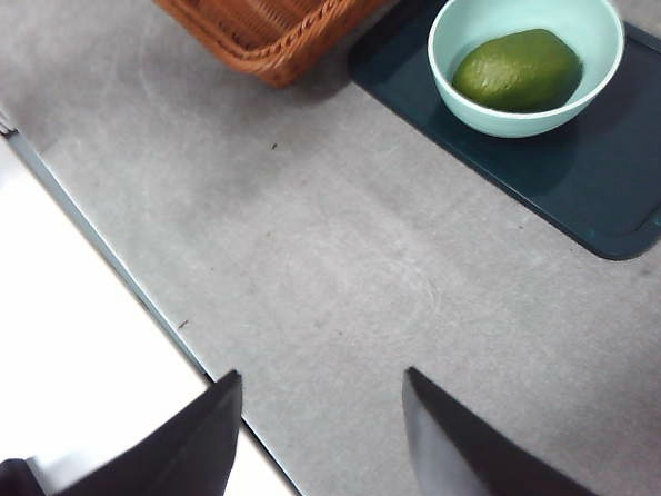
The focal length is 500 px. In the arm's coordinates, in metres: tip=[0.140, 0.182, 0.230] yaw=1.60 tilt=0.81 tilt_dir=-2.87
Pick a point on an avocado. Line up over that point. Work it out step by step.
Avocado: at (517, 69)
Going straight down, the gripper lands at: (398, 446)
Offset right in the image ≈ 0.093 m
Offset up in the image ≈ 0.224 m
Image right, in the arm's axes = (cos(yaw), sin(yaw)) = (cos(1.60), sin(1.60)) = (-0.029, 1.000)
Image up, in the arm's axes = (-sin(yaw), cos(yaw)) = (-1.000, -0.029)
Move = offset right · image right + offset up · image up = 0.093 · (-0.029, 1.000) + 0.224 · (-1.000, -0.029) = (-0.227, 0.087) m
New position = tip + move = (0.140, 0.182) + (-0.227, 0.087) = (-0.087, 0.269) m
Length of the move = √((-0.227)² + 0.087²) = 0.243 m
Lined up to begin with (within 0.02 m)? 0.243 ≥ 0.02, so no
